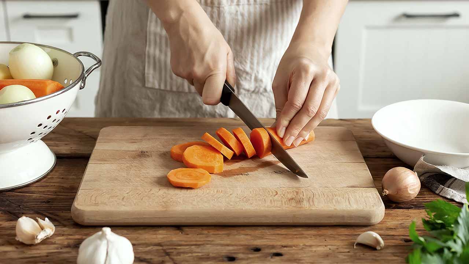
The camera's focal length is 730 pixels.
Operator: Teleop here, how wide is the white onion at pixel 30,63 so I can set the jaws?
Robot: Something like 6.4 cm.
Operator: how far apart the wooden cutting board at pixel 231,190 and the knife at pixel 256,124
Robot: That's roughly 16.7 cm.
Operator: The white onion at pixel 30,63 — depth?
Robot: I'd say 101.3 cm.
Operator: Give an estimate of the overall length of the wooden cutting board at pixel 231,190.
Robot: I'd guess 38.6 cm.
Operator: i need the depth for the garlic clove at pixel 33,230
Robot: 87.0 cm or so.
